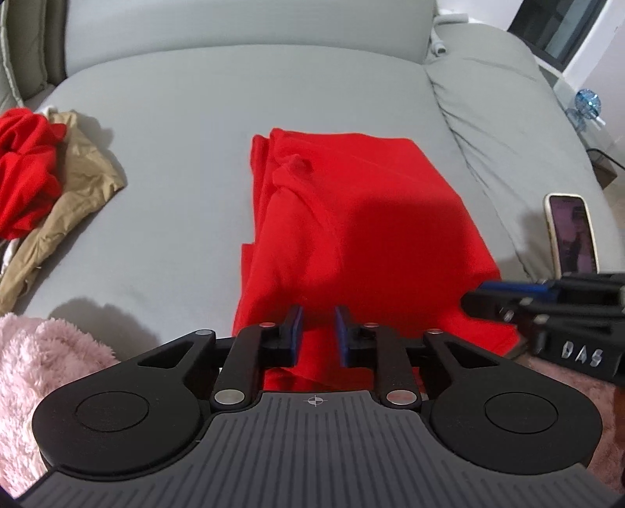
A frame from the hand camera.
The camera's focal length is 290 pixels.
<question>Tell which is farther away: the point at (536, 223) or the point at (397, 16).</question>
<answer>point at (397, 16)</answer>
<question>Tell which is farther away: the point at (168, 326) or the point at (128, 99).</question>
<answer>point at (128, 99)</answer>
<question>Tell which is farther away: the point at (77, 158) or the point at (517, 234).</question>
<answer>point at (517, 234)</answer>
